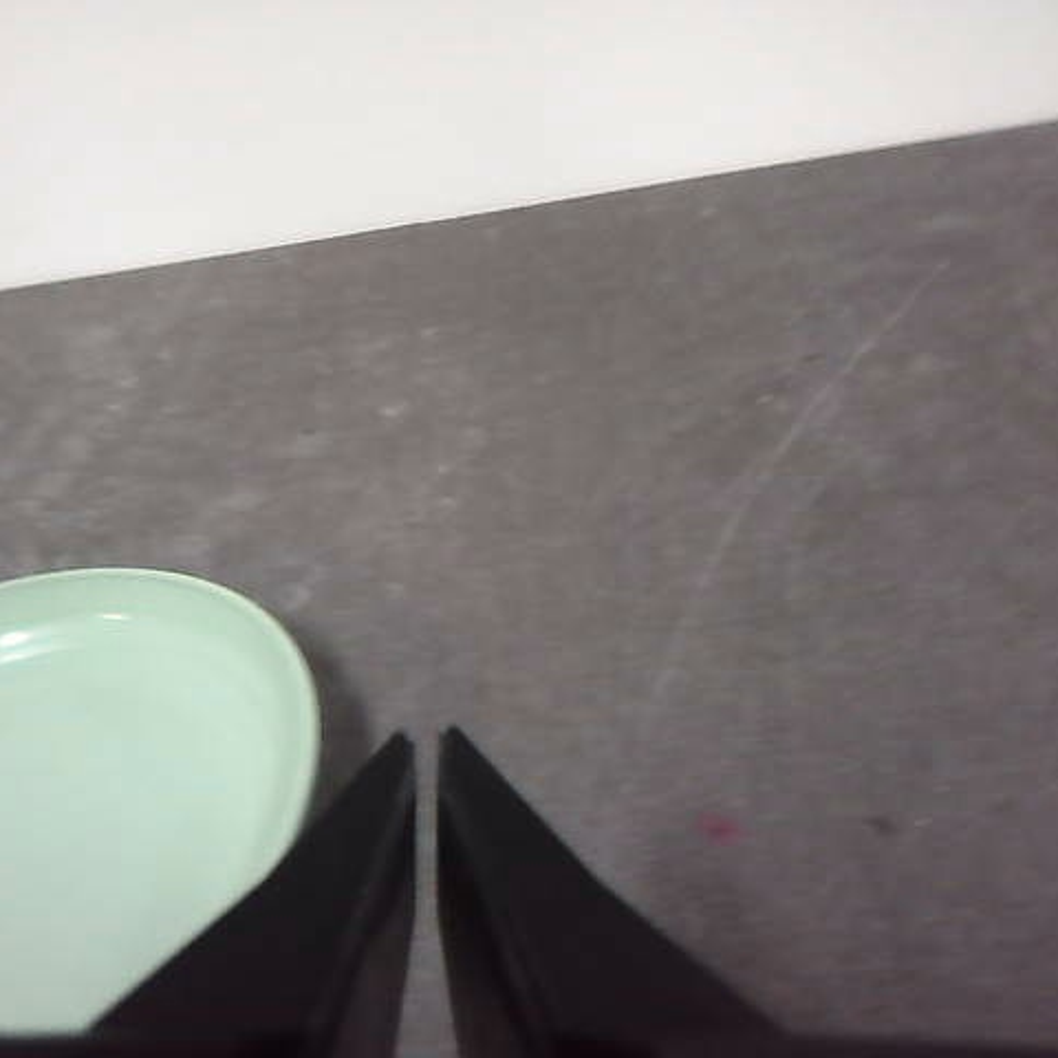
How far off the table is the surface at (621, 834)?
about 0.0 cm
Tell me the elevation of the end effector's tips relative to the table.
about 11.7 cm
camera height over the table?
about 21.0 cm
